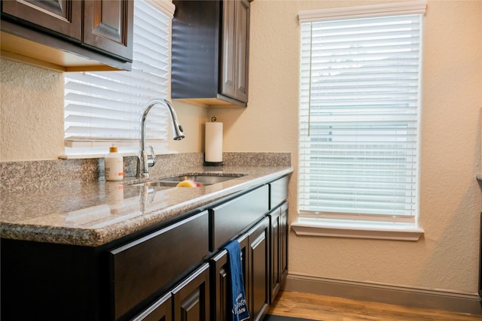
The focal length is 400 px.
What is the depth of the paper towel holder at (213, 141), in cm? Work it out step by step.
Edges: (213, 115), (213, 166)
True size ≈ 35.7 cm
Size in pixels = 166 − 115 = 51 px
Depth = focal length × true size / size in pixels = 400 × 35.7 / 51 = 280.0 cm
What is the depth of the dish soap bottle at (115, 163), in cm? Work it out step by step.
Edges: (113, 145), (114, 181)
True size ≈ 15.2 cm
Size in pixels = √((114 − 113)² + (181 − 145)²) = 36 px
Depth = focal length × true size / size in pixels = 400 × 15.2 / 36 = 168.9 cm
